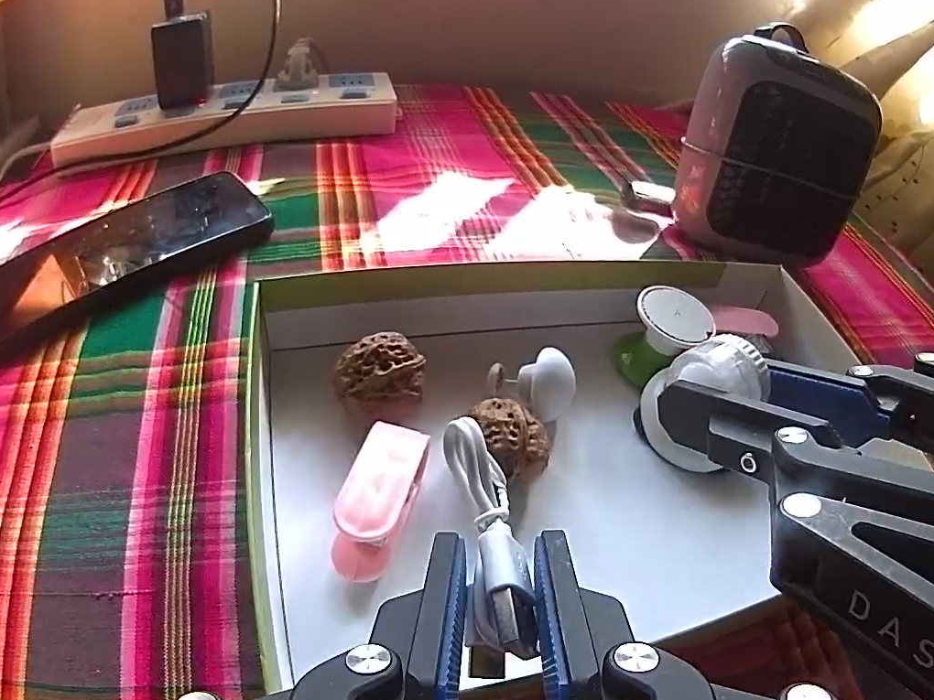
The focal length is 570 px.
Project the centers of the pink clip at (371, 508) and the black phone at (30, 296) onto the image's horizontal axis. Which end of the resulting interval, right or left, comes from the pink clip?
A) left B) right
B
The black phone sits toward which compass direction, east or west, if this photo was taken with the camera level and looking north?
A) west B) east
A
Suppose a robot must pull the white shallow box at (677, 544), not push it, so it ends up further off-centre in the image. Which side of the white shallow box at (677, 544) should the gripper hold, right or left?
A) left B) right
B
